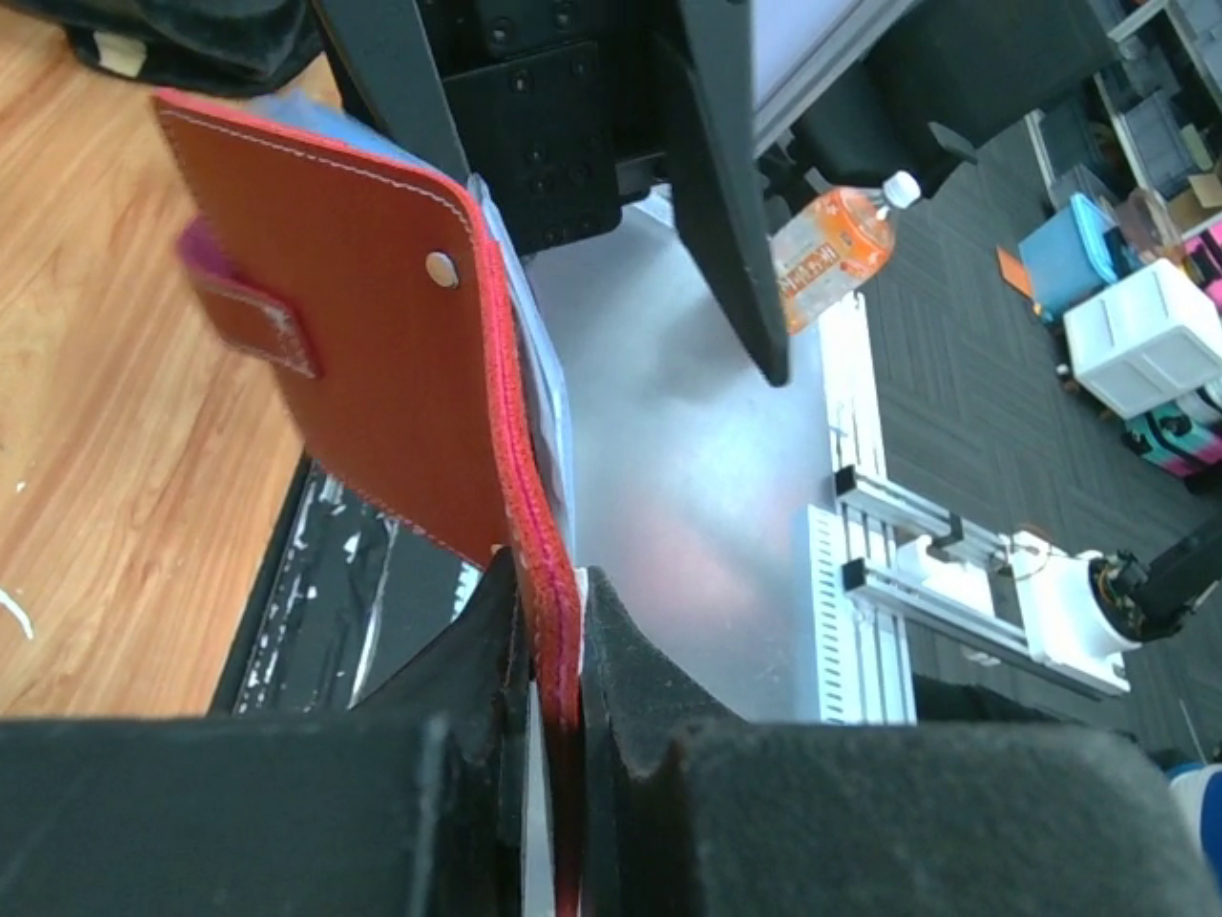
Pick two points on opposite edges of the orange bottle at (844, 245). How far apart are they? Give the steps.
True size ≈ 9.3 cm
Edges: (813, 203), (869, 278)
Apparent size = √((869 − 813)² + (278 − 203)²) = 94 px
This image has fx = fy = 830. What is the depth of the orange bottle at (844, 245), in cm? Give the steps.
Distance from the camera = focal length × true size ÷ apparent size = 830 × 9.3 ÷ 94 = 82.1 cm
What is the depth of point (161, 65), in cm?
61.3
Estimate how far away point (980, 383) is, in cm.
302.2
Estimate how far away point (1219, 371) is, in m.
3.190
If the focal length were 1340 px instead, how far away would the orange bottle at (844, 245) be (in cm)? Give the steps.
Distance from the camera = focal length × true size ÷ apparent size = 1340 × 9.3 ÷ 94 = 132.6 cm
